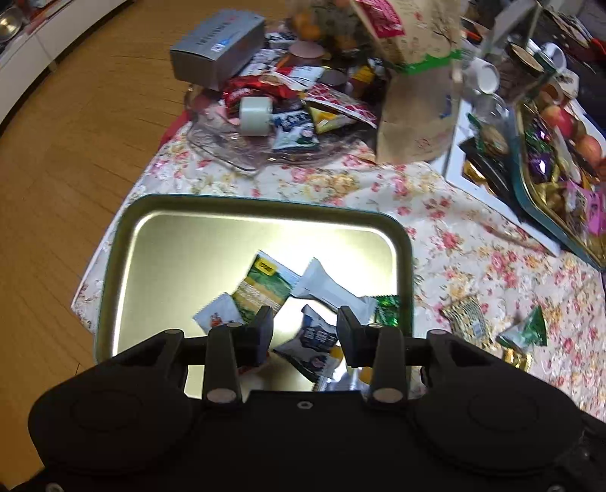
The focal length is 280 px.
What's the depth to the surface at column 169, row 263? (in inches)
10.8in
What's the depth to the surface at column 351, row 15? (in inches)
10.1in
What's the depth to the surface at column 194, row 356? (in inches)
3.5in
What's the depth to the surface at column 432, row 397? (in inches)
2.2in
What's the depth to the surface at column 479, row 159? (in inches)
12.6in
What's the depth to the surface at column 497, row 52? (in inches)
13.3in
